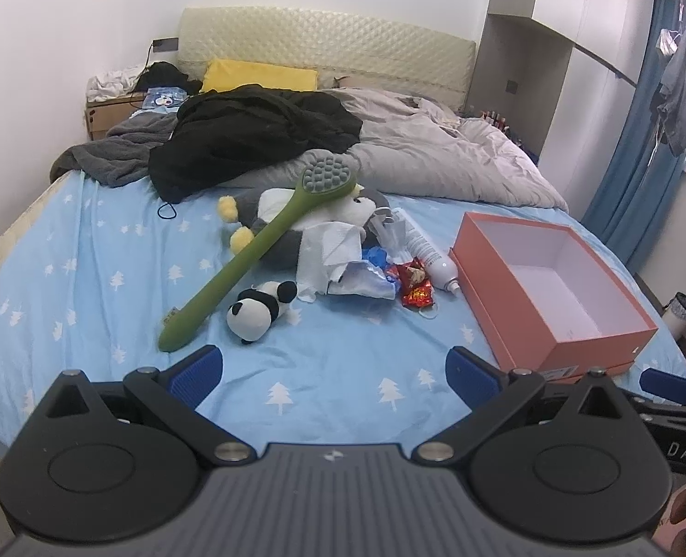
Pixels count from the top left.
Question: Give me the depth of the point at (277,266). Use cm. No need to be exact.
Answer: 57 centimeters

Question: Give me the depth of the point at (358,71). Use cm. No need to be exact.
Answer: 180 centimeters

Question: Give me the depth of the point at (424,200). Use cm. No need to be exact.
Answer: 89 centimeters

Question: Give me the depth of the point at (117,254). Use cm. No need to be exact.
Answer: 55 centimeters

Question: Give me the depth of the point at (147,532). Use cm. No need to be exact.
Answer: 4 centimeters

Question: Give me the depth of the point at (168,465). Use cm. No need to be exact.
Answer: 5 centimeters

